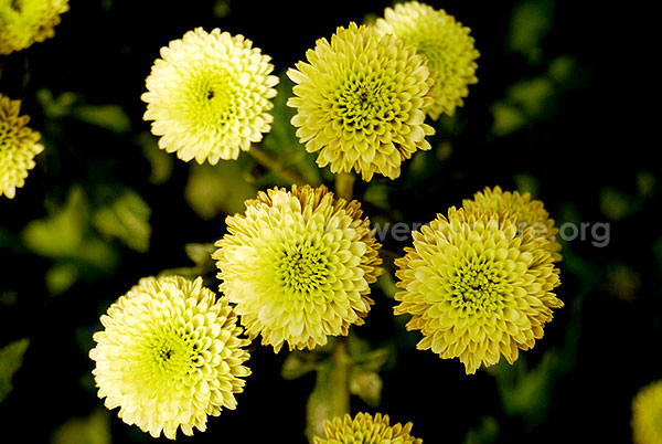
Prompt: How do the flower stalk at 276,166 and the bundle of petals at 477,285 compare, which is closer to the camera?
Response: The bundle of petals.

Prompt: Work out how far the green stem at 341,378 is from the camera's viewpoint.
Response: 21.4 cm.

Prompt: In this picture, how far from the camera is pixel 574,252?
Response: 26.0 cm.

